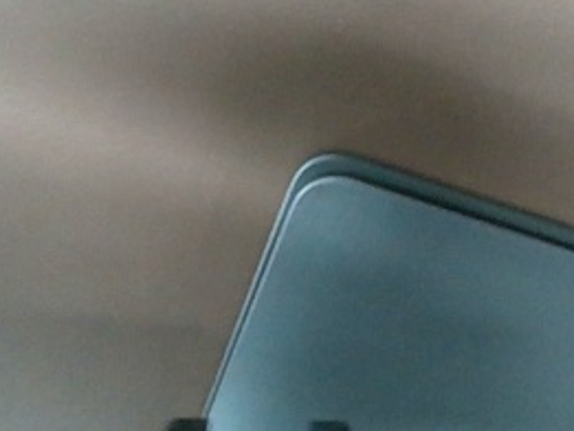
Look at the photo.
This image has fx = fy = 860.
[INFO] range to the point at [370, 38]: 0.185 m.
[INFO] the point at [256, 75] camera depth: 0.189 m.
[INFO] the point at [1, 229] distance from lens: 0.203 m.
